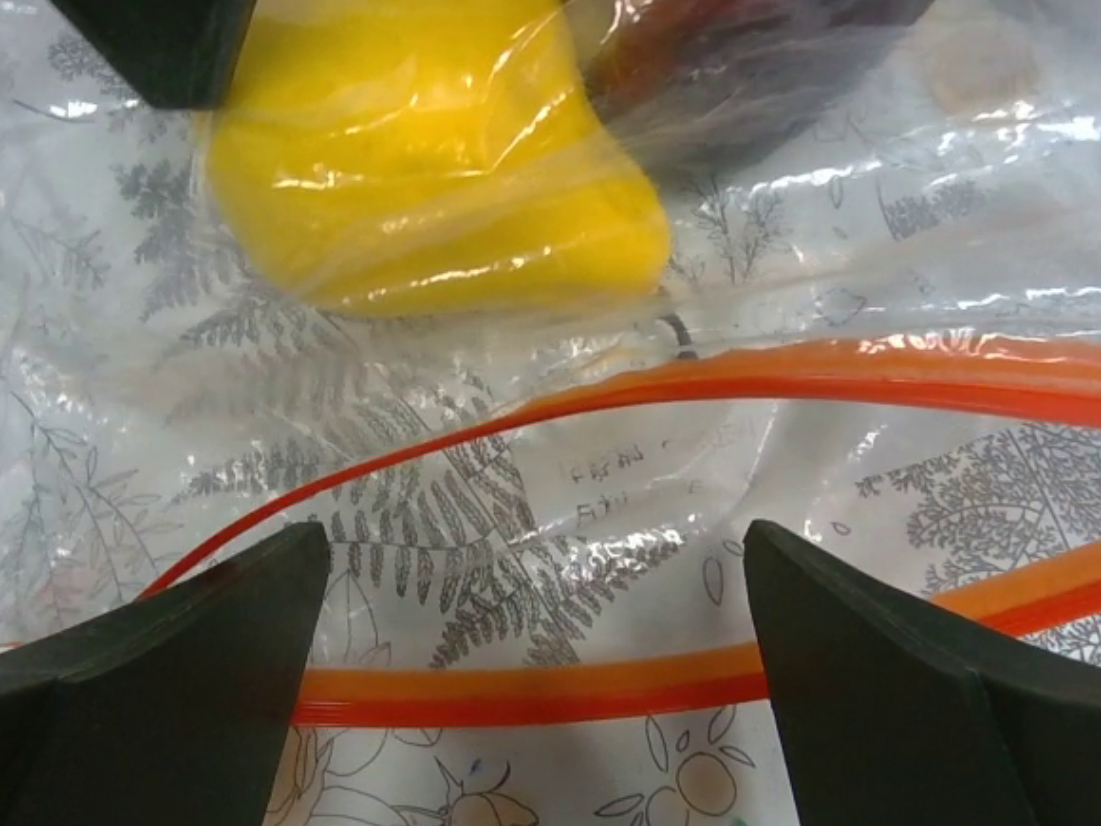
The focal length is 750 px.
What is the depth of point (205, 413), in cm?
16.4
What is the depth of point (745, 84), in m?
0.185
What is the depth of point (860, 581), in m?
0.109
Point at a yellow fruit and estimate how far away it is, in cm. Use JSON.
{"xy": [410, 160], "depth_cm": 13.1}
